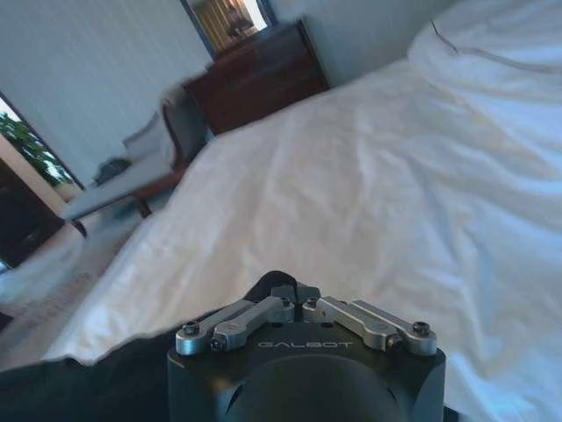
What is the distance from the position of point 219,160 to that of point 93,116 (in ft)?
9.35

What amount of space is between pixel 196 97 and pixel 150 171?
783 millimetres

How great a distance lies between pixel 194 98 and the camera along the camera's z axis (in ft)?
9.58

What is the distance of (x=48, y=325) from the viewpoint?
7.722 ft

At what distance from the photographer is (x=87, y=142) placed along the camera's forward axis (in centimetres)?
372.0

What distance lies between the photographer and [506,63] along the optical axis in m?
0.71

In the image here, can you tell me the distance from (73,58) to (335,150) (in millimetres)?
3367

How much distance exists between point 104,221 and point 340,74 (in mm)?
2866

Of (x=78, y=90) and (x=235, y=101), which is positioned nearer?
(x=235, y=101)

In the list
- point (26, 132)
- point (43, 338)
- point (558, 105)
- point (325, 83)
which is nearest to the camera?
point (558, 105)

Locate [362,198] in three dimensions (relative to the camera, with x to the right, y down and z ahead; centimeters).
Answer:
(17.6, -3.2, 70.5)

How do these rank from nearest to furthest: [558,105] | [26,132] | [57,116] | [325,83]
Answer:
[558,105], [325,83], [57,116], [26,132]

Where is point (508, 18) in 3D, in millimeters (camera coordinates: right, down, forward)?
(614, -516, 899)

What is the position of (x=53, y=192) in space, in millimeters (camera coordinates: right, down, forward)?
(-2943, -273, 4506)

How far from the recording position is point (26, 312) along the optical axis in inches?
106.72

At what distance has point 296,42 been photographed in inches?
102.69

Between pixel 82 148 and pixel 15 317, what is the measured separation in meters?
1.87

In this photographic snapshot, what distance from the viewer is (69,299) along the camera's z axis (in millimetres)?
2550

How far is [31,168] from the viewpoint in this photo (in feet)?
14.28

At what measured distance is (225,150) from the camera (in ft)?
4.76

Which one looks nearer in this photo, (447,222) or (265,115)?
(447,222)

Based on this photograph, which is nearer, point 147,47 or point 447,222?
point 447,222

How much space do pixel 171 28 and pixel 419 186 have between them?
10.173 ft
